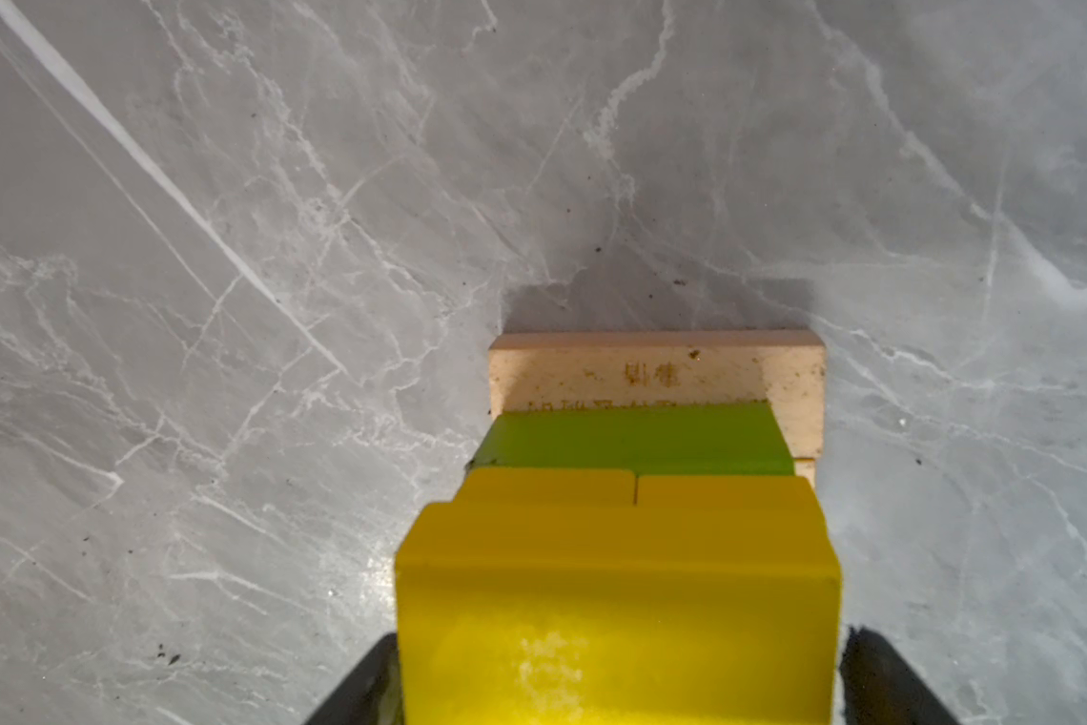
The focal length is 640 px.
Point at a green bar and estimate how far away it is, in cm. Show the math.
Position in the image: (654, 439)
Endpoints: (483, 440), (783, 438)
Apparent span = √((783 - 483)² + (440 - 438)²) = 300 px
Real span ≈ 5.9 cm
Distance = focal length × real span / apparent span = 640 × 5.9 / 300 = 12.6 cm
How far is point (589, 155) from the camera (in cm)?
14.8
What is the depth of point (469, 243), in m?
0.15
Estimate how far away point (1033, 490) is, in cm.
16.0
